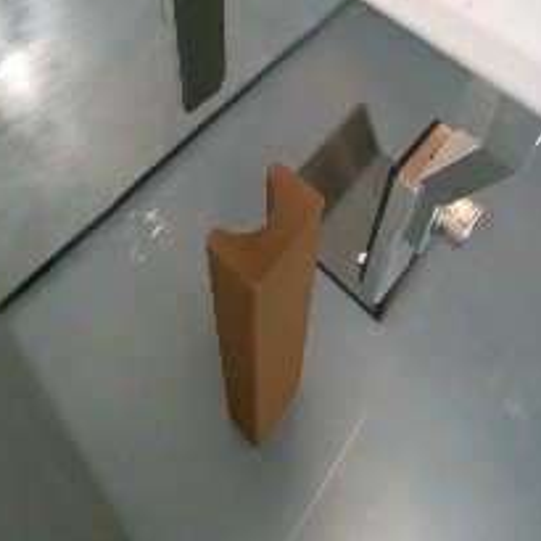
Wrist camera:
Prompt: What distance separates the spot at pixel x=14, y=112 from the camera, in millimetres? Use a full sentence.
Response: The spot at pixel x=14, y=112 is at a depth of 322 mm.

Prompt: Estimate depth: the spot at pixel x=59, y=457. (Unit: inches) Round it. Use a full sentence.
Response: In camera coordinates, the spot at pixel x=59, y=457 has a depth of 10 in.

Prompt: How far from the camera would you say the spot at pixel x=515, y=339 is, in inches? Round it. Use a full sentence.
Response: The spot at pixel x=515, y=339 sits 13 in from the camera.

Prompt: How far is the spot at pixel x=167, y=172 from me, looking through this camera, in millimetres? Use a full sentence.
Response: The distance between the lens and the spot at pixel x=167, y=172 is 396 mm.

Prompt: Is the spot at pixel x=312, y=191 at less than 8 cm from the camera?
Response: nope

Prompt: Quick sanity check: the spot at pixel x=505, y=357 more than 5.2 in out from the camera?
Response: yep

